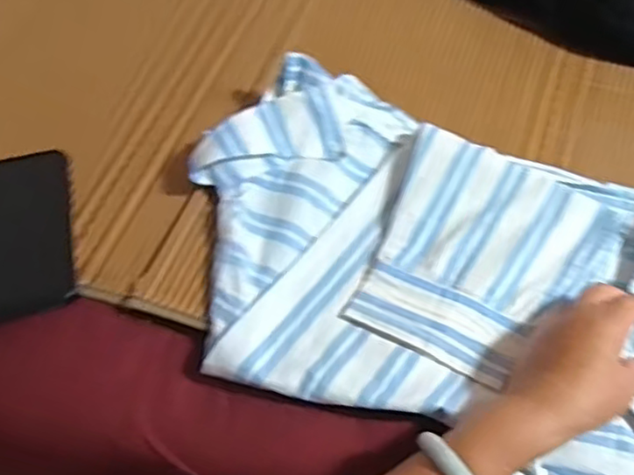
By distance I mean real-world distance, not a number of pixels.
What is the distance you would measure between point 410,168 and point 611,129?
204mm

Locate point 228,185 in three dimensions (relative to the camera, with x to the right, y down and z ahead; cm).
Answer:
(-7.0, -3.9, 56.3)

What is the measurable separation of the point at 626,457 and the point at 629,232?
0.641 ft

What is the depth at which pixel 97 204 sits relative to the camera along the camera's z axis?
594 mm

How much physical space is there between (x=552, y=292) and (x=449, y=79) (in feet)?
0.86

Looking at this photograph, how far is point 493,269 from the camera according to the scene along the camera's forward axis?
505 millimetres

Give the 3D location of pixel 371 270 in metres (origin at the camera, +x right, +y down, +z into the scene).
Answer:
(0.045, 0.028, 0.524)

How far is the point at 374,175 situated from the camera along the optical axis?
0.58m

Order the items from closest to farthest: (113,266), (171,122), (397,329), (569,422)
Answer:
1. (569,422)
2. (397,329)
3. (113,266)
4. (171,122)

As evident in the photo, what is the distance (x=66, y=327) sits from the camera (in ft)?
1.72

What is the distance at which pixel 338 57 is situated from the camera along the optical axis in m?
0.68

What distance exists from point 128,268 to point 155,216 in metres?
0.06

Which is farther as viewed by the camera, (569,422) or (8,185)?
(8,185)

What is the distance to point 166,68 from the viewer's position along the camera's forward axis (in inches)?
26.67

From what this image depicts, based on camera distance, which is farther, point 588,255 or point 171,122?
point 171,122

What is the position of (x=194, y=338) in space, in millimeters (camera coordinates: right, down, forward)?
(-92, 81, 514)

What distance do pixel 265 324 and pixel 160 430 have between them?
0.364 feet

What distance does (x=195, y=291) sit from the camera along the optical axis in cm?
53.3

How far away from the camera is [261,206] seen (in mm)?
559

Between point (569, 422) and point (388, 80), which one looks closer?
point (569, 422)

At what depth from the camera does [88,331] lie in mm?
518

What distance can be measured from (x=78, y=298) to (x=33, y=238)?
2.79 inches

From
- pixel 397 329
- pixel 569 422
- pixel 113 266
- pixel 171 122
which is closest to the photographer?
pixel 569 422
